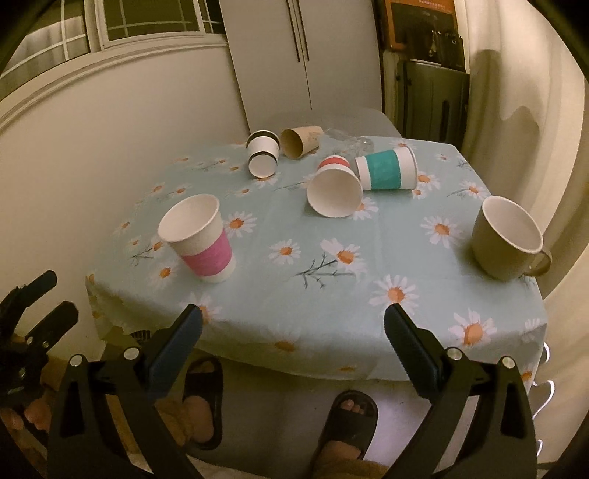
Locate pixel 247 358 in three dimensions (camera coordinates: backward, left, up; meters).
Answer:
(-0.278, 0.061, -0.156)

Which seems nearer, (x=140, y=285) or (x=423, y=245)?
(x=423, y=245)

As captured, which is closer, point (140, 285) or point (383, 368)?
point (383, 368)

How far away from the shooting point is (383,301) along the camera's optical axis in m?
0.215

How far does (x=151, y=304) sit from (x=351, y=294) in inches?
10.23

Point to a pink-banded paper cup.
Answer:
[201, 240]

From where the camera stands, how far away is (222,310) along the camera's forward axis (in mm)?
238

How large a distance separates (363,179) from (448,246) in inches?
6.14

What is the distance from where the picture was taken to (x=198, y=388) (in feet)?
1.575

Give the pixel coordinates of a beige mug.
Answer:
(510,240)

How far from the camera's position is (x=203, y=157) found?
0.581m

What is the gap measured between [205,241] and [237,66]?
1638 millimetres

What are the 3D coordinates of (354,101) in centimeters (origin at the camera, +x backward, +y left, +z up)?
(-127.0, -42.3, 97.4)

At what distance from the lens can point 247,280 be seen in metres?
0.262

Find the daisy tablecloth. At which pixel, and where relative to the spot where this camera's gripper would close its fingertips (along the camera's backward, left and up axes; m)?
(405,240), offset (-0.135, -0.144, 0.043)

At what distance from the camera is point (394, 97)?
1019 millimetres

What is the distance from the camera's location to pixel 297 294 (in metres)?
0.239

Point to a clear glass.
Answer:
(348, 142)

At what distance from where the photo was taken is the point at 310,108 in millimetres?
1384

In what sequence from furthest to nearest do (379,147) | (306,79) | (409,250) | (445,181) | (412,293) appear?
(306,79) > (379,147) > (445,181) > (409,250) > (412,293)

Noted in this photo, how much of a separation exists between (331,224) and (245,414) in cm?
53.5
